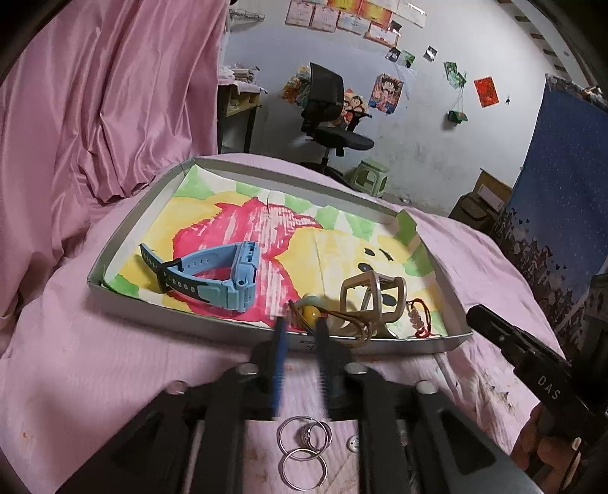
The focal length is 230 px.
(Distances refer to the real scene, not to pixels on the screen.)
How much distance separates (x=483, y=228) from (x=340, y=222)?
1365 millimetres

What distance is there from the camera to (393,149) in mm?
1878

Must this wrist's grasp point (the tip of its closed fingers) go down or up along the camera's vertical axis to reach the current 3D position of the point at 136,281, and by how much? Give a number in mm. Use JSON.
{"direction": "up", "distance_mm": 21}

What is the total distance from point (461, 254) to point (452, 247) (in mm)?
25

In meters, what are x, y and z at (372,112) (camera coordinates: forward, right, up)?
(1.661, 0.636, 1.329)

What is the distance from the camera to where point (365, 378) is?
7.2 cm

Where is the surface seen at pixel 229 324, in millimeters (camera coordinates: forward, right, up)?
(130, -42, -35)

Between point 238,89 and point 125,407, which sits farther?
point 238,89

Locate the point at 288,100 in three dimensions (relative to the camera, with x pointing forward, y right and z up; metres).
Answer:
(1.598, -0.097, 1.361)

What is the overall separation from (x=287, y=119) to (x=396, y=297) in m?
1.943

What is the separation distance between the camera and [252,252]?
0.166 m

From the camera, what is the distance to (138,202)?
181 millimetres

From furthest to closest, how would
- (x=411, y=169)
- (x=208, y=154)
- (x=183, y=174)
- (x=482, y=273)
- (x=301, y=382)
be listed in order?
1. (x=411, y=169)
2. (x=208, y=154)
3. (x=482, y=273)
4. (x=183, y=174)
5. (x=301, y=382)

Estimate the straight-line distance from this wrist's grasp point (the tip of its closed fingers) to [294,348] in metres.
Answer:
0.033

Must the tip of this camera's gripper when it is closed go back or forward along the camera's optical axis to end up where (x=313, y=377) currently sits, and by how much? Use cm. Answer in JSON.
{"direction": "forward", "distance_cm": 2.0}

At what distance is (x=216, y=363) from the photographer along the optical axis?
0.451 feet

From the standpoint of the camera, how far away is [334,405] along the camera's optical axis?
0.221 feet

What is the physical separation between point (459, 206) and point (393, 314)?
157.5 centimetres

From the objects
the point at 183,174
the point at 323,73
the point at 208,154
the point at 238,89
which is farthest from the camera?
the point at 323,73

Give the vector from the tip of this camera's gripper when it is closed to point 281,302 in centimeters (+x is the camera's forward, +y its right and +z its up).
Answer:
(6.4, -1.6, 0.3)

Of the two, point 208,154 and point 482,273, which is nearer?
point 482,273

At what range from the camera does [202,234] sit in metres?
0.224

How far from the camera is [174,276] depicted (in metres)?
0.147

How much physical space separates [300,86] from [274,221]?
6.175ft

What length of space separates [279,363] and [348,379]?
0.027m

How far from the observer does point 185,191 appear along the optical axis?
26.1 centimetres
